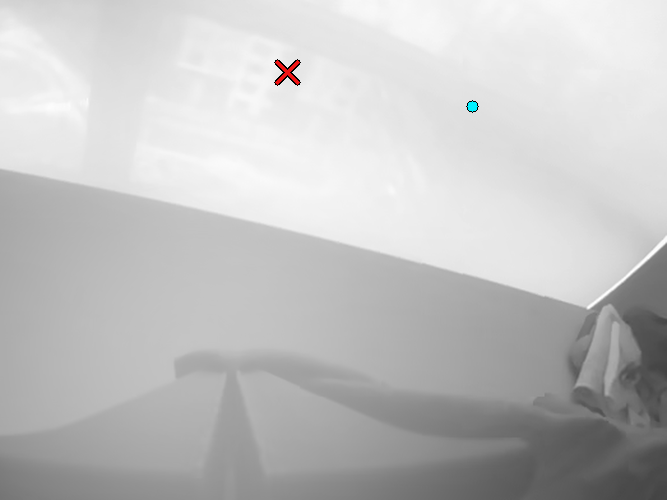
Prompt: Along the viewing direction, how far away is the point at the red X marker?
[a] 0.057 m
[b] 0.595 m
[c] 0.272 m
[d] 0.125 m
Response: b

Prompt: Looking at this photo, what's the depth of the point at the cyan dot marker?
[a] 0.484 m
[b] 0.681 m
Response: b

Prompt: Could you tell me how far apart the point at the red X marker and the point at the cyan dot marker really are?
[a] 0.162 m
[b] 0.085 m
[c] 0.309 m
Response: c

